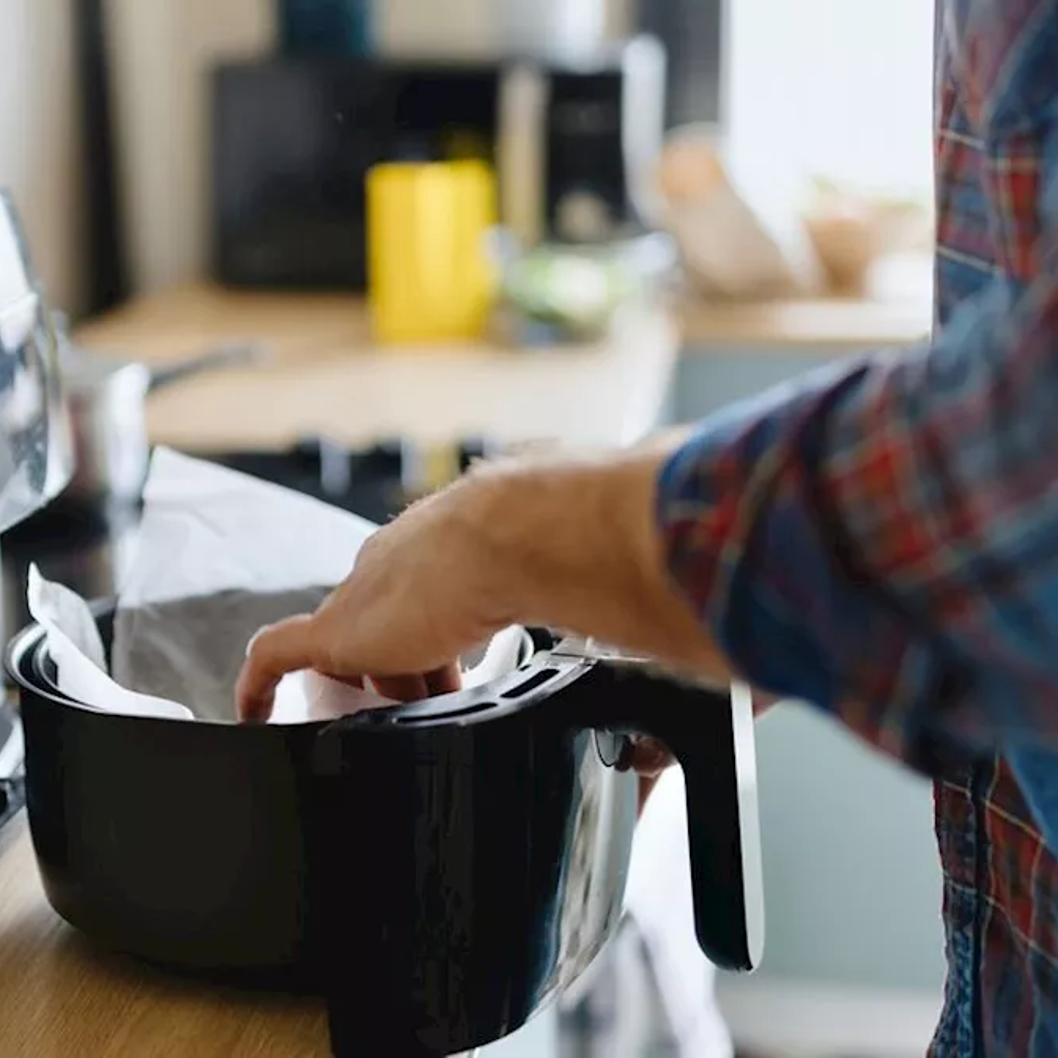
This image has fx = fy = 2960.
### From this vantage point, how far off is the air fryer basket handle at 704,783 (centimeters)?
128.1

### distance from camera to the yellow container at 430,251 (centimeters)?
244.4

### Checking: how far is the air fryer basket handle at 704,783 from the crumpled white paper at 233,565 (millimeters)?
279

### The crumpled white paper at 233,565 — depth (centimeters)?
143.9

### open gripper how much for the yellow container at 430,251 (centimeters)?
10.2

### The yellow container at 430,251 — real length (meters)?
0.149

